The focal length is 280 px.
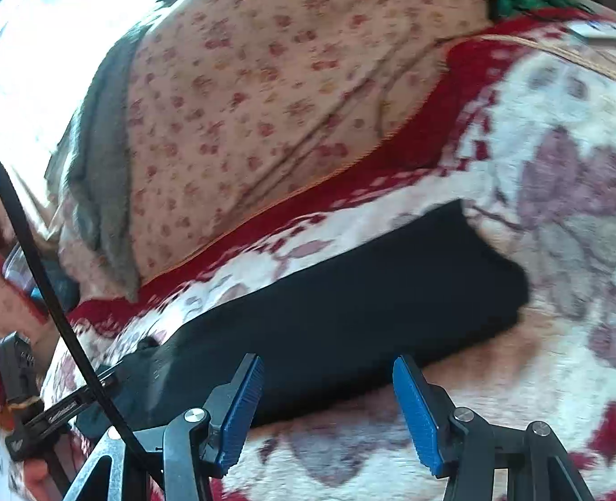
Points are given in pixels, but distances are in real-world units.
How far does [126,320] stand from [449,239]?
76.9 cm

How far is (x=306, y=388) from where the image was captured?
6.07 inches

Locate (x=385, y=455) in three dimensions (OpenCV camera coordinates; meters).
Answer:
(0.041, 0.110, 0.116)

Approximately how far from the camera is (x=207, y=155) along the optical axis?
0.486 m

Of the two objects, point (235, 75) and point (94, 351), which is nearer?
point (235, 75)

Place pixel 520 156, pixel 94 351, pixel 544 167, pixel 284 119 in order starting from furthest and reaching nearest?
pixel 94 351 > pixel 284 119 > pixel 520 156 > pixel 544 167

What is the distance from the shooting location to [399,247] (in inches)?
7.40

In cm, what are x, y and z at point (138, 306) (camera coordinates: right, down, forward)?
(-43.6, 12.7, 60.5)

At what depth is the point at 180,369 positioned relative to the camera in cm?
23.5

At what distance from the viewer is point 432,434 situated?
61 millimetres

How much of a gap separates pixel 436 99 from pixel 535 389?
33.9 centimetres

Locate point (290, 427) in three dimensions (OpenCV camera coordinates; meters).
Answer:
(-0.013, 0.114, 0.155)

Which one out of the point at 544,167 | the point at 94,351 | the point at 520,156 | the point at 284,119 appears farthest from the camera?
the point at 94,351

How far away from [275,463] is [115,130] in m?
0.720

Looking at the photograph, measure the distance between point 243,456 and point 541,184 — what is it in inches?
11.62

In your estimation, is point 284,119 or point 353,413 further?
point 284,119

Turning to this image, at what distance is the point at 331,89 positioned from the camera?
1.247ft

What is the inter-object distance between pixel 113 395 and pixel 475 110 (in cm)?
59.1

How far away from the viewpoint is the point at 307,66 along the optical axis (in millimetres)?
396

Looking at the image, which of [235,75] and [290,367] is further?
[235,75]

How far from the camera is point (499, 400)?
0.103m

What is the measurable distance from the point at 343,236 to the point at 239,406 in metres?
0.212

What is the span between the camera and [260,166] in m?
0.445
